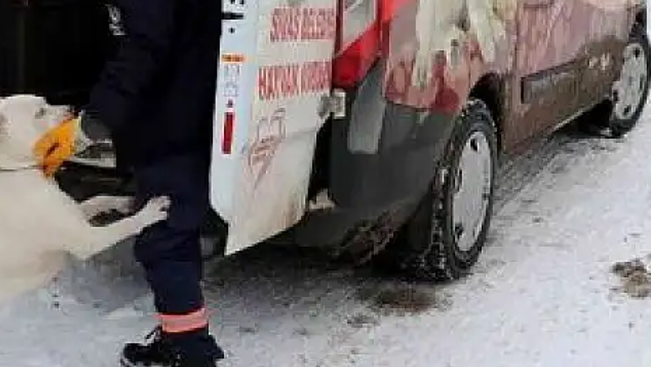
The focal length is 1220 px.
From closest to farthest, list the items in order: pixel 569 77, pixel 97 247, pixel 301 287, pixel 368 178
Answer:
pixel 97 247 < pixel 368 178 < pixel 301 287 < pixel 569 77

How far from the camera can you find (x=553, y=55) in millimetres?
5861

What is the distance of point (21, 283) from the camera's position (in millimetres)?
3459

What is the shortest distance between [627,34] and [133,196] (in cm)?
438

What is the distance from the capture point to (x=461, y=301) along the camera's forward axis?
4.91 meters

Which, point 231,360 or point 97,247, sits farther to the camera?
point 231,360

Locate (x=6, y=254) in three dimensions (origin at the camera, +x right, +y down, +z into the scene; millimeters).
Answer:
(-899, 201, 3397)

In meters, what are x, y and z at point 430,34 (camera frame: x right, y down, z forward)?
(0.38, -0.54, 4.41)

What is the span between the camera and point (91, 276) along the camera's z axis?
16.1 feet

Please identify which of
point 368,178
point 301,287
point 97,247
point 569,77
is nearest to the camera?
point 97,247

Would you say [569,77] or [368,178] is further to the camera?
[569,77]

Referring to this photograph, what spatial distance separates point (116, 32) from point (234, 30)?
1.22 meters

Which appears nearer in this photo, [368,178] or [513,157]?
[368,178]

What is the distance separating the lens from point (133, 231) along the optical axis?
362 centimetres

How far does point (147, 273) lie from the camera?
152 inches

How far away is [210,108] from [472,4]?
1393 mm

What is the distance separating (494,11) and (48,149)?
2.18 metres

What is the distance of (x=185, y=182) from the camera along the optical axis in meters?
3.76

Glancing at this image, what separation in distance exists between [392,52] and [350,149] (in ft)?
1.19

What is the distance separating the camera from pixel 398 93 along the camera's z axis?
14.0ft

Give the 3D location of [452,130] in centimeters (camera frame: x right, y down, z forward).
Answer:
(49, -20, 474)

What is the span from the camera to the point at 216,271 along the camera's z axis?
16.7ft

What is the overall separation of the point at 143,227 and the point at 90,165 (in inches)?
37.9
